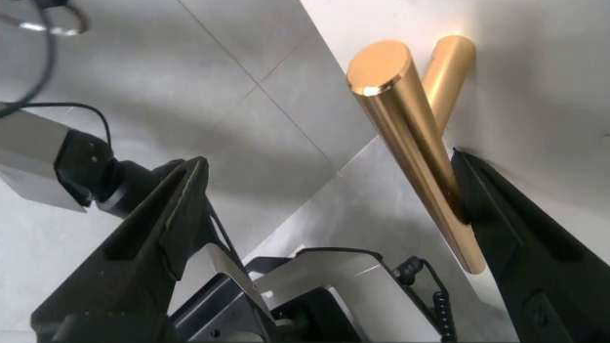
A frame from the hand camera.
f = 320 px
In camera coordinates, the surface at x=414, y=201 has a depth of 0.804 meters.
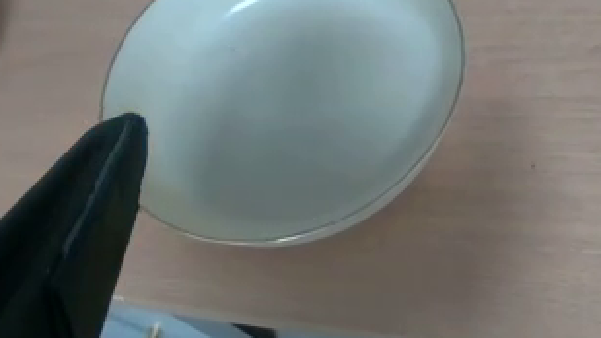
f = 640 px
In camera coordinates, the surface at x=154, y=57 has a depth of 0.277 meters.
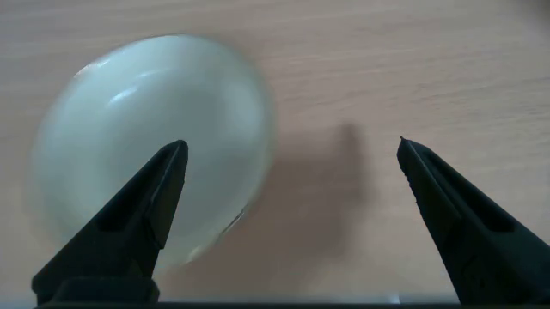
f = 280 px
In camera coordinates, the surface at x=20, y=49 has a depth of 0.252 meters.
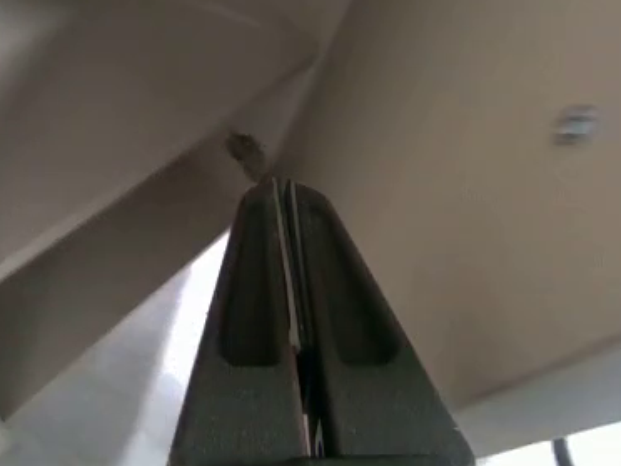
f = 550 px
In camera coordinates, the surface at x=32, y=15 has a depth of 0.403 meters.
